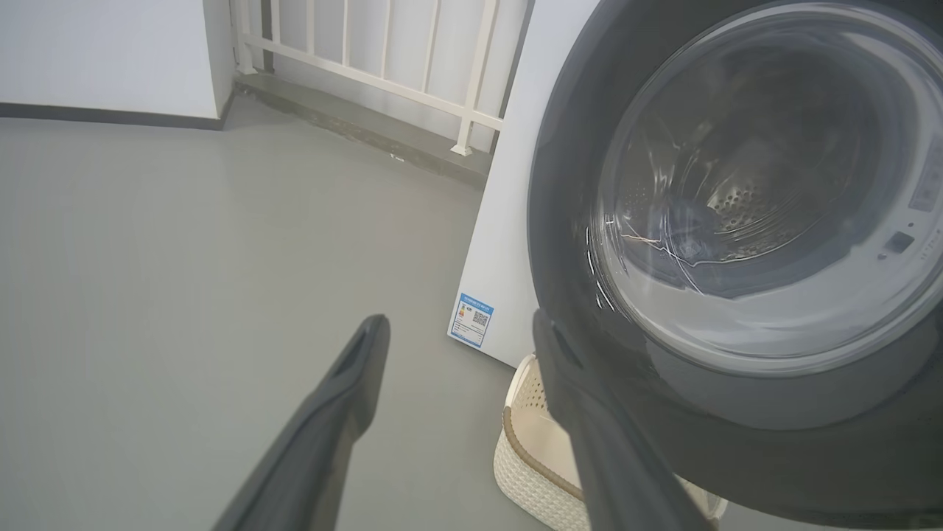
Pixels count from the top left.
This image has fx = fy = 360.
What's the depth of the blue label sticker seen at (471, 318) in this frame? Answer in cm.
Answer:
66.5
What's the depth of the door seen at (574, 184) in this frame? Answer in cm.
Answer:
46.4
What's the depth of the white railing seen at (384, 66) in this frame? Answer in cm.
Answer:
121.5
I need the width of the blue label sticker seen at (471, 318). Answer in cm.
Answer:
6.6
